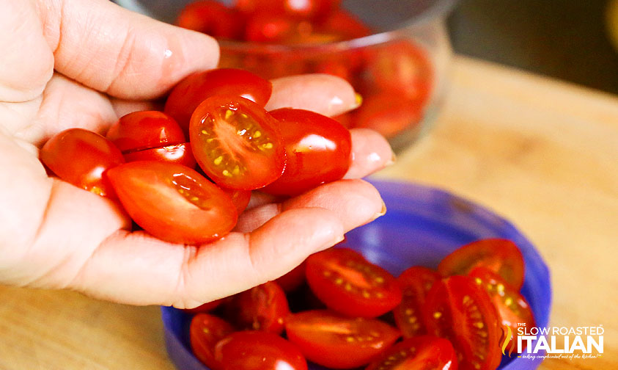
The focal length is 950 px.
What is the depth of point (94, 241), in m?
0.256
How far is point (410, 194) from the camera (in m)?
0.352
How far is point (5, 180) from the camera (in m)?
0.248
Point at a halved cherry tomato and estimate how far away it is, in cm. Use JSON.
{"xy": [174, 202], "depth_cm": 25.8}
